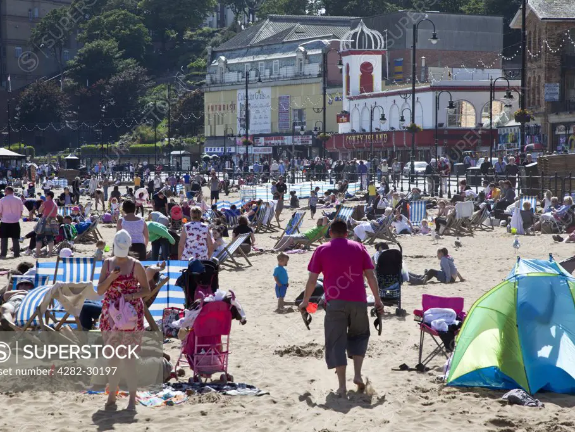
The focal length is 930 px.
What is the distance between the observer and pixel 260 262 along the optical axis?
657 inches

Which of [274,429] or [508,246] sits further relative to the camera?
[508,246]

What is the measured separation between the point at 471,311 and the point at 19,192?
133 feet

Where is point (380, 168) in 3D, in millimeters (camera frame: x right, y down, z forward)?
(4288, -2202, 42877)

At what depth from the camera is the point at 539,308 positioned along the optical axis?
26.7 feet

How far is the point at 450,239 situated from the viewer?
67.0 feet

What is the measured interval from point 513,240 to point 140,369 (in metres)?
13.2

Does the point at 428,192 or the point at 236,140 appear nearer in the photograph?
the point at 428,192

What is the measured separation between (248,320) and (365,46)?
59.7 metres

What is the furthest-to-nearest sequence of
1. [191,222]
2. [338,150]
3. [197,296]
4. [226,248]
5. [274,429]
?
[338,150], [226,248], [191,222], [197,296], [274,429]

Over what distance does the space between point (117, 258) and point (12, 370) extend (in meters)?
2.20

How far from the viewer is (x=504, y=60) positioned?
7393 cm

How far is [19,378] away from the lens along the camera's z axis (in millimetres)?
8358

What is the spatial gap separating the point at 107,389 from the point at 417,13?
64.4 metres

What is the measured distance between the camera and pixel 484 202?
79.8 feet

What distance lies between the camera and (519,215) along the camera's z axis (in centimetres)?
2097

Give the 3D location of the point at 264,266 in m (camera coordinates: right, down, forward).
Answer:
(-0.41, 0.87, 16.16)

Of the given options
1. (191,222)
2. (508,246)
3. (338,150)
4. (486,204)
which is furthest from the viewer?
(338,150)

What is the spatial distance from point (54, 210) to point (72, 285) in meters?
8.92

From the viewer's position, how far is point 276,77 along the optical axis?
78.8 m

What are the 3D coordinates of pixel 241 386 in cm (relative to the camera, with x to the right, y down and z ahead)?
(-40, 147, 804)

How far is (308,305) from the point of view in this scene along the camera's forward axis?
8545 millimetres

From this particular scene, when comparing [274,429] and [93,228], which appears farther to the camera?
[93,228]
